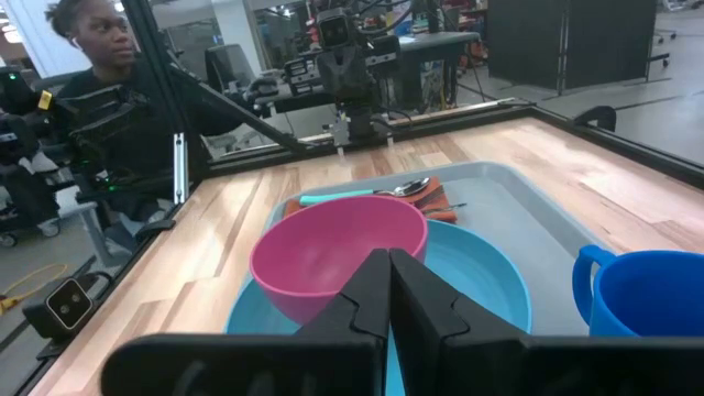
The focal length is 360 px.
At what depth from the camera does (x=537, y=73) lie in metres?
3.679

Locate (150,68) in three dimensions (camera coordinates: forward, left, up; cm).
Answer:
(65.9, 37.6, 24.6)

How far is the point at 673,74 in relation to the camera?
3490 millimetres

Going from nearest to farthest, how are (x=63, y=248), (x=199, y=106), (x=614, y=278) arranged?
(x=614, y=278) < (x=199, y=106) < (x=63, y=248)

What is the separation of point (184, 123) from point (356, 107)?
34.9cm

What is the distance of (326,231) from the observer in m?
0.290

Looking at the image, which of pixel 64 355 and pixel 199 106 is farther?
pixel 199 106

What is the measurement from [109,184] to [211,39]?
362.9 centimetres

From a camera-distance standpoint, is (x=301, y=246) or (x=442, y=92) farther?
(x=442, y=92)

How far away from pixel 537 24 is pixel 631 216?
3.904 m

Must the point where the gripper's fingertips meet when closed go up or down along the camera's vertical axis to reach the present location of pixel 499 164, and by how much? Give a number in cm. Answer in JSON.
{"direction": "up", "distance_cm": 7.2}

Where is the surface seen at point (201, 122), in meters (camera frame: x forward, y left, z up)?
(0.743, 0.314, 0.163)

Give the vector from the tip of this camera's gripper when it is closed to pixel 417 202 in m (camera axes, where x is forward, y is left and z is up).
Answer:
(0.358, -0.075, 0.016)

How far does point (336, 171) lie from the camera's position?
67.3 centimetres

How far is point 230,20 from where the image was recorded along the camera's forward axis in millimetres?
3758

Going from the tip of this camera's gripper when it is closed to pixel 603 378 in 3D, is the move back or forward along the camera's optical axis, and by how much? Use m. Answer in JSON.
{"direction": "back", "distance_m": 0.073}

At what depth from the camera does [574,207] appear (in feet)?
1.387

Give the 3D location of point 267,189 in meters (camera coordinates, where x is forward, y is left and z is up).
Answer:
(0.650, 0.153, 0.020)

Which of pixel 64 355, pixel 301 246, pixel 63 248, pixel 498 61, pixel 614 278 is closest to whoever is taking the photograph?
pixel 614 278

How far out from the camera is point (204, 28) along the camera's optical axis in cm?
377.5

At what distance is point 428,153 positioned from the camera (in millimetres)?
667

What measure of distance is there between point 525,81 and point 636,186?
12.814ft

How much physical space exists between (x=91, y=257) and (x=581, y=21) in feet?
14.768

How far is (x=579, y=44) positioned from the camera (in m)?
3.400

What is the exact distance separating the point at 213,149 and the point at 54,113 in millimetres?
292

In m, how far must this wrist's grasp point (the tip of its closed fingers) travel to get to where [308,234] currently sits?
0.181

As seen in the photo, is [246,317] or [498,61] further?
[498,61]
